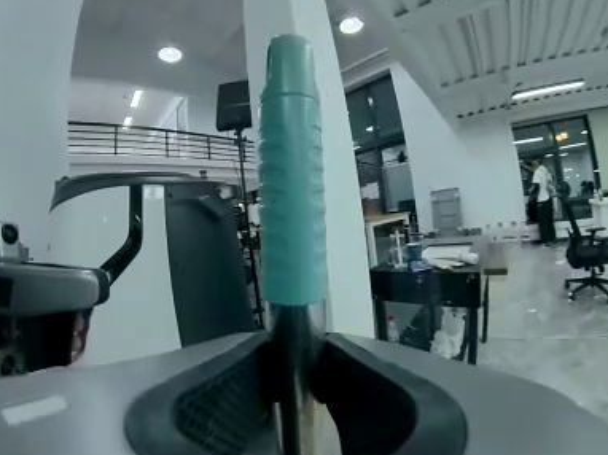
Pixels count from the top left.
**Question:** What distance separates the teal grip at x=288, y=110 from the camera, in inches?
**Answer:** 3.4 inches

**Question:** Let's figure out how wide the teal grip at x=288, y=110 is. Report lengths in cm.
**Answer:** 2.3 centimeters

